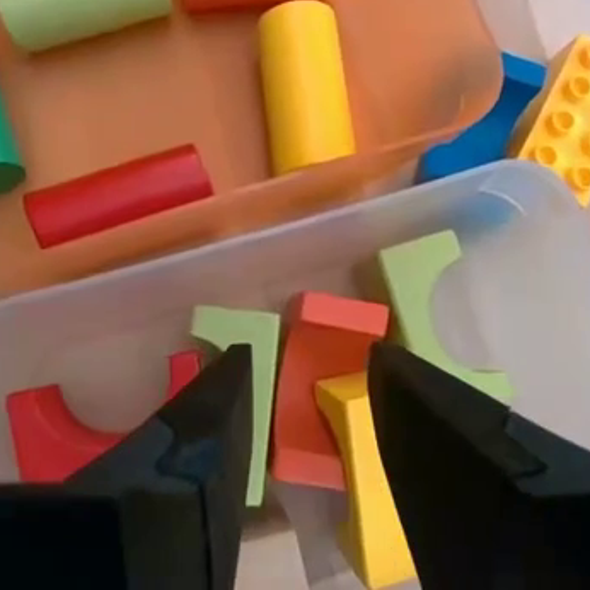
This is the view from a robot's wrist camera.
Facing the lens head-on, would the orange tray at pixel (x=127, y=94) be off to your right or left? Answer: right
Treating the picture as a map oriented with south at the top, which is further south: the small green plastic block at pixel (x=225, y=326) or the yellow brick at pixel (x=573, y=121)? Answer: the yellow brick
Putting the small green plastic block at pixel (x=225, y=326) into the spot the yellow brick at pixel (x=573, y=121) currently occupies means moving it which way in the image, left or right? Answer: right
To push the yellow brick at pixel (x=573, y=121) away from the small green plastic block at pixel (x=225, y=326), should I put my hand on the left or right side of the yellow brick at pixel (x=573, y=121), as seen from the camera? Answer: left
